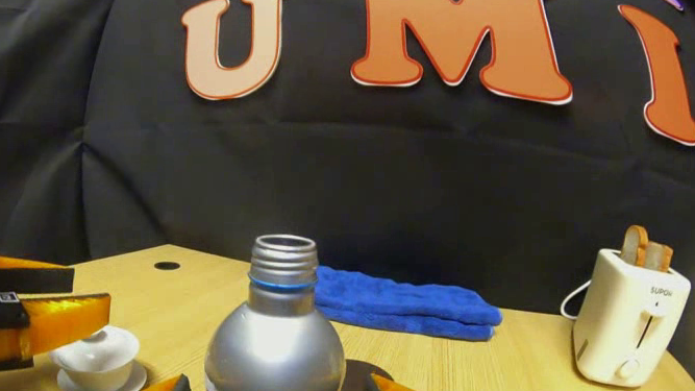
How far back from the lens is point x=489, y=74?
approx. 40.1 centimeters
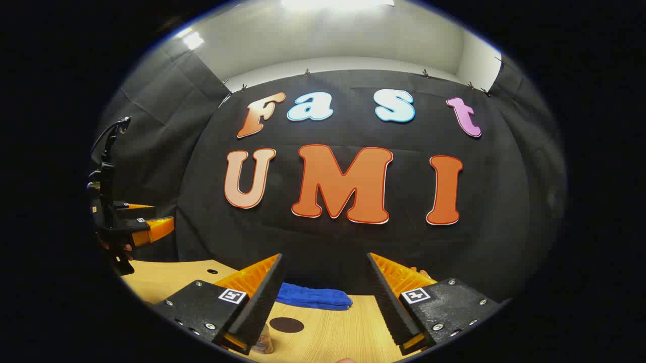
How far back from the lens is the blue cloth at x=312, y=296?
approx. 41.5 centimeters
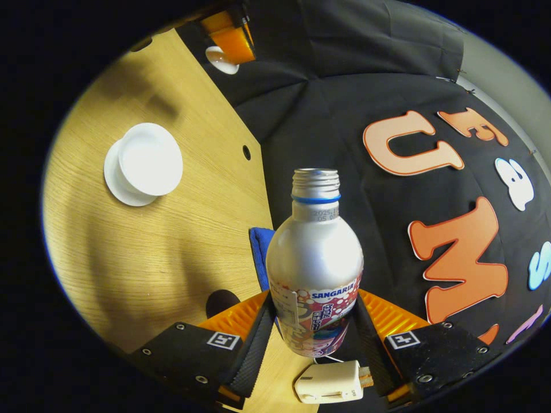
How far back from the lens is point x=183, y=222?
approx. 25.1 centimeters
